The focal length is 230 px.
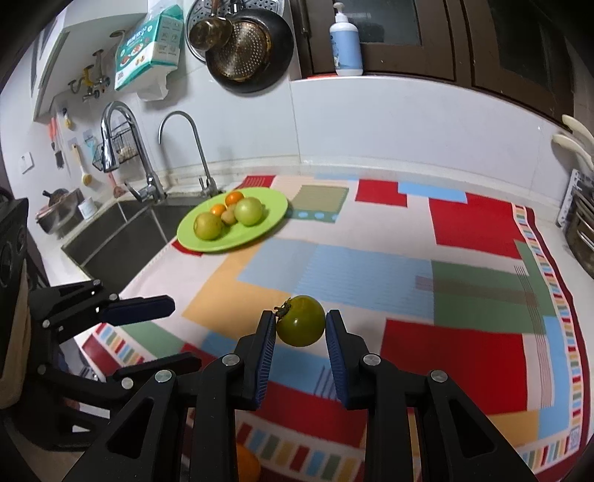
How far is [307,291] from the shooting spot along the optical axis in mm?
274

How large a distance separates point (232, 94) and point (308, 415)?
639 millimetres

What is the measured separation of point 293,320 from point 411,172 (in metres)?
0.449

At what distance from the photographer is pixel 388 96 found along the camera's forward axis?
13.90 inches

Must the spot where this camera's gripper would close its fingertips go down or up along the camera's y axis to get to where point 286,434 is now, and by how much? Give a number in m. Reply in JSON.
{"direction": "down", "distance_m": 0.117}

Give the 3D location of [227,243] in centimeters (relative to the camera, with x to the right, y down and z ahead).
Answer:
(-11.5, -2.0, 35.2)

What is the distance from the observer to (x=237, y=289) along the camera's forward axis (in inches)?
11.41

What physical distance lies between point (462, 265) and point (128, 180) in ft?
4.151

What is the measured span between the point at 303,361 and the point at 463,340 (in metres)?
0.173

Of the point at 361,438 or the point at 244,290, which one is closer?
the point at 361,438

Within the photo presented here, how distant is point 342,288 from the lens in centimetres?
27.2

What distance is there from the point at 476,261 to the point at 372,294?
182 mm

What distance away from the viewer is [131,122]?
469 millimetres

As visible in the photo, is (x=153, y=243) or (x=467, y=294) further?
(x=153, y=243)

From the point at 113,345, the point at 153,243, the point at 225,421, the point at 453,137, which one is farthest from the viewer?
the point at 153,243

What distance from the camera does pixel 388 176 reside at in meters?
0.453

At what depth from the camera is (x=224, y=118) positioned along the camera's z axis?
0.507 m

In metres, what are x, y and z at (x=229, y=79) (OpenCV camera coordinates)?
(-0.160, -0.402, 0.390)

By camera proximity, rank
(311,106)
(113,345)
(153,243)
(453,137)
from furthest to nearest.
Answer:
(153,243) > (311,106) > (453,137) > (113,345)

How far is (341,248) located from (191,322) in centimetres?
23.0

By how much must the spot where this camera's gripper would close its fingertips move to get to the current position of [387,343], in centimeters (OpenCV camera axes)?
(8.6, 5.3, 7.8)

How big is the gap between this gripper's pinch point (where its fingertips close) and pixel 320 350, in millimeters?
105

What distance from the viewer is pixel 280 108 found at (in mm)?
447

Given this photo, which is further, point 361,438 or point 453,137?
point 453,137

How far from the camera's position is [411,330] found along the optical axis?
0.214 meters

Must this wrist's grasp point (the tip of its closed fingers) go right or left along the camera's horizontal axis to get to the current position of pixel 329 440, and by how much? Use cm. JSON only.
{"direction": "right", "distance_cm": 2.3}

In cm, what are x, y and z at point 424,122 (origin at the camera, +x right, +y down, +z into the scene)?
(25.5, -27.2, 35.9)
